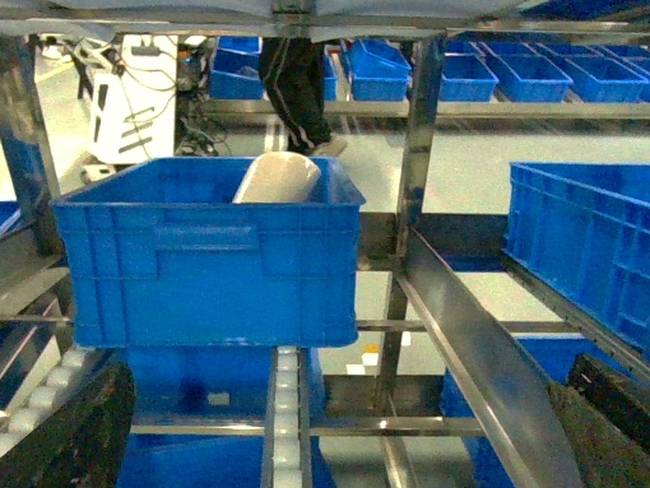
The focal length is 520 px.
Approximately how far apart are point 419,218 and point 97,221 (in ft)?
1.93

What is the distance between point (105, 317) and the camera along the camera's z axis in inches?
21.31

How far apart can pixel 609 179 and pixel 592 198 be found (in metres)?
0.34

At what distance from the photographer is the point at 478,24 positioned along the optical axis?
660 millimetres

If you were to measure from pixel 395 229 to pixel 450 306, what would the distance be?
32.2 centimetres

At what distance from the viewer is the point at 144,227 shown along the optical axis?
0.51 meters

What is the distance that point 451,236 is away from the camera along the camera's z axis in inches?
38.00

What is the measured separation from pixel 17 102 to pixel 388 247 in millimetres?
675

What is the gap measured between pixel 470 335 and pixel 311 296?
188 millimetres

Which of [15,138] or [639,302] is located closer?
[639,302]

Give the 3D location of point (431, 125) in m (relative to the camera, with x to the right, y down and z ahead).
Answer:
(0.177, -0.198, 0.881)

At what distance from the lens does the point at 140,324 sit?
0.55 metres

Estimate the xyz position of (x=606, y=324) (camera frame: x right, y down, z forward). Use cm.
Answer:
(34.0, 9.8, 63.5)

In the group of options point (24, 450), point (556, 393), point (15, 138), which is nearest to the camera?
point (24, 450)

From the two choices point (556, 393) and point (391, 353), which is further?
point (391, 353)

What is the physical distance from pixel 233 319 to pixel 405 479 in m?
0.57

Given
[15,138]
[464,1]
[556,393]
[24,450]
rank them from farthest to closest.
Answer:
[15,138] → [464,1] → [556,393] → [24,450]

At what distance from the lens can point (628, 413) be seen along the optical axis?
0.08 m

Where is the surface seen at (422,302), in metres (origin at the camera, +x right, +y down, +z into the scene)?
(0.147, 0.090, 0.792)

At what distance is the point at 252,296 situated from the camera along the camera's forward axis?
544 millimetres

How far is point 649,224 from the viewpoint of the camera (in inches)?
21.80

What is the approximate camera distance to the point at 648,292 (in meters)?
0.56
